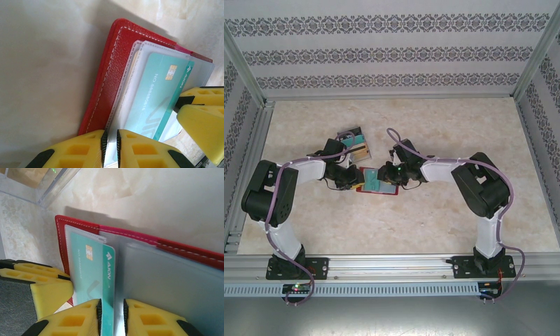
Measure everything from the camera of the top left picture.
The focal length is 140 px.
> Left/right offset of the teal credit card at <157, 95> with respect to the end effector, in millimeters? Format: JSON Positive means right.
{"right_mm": 35}
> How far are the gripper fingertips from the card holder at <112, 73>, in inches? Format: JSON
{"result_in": 1.8}
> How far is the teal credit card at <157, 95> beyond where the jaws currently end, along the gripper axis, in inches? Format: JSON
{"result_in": 0.8}
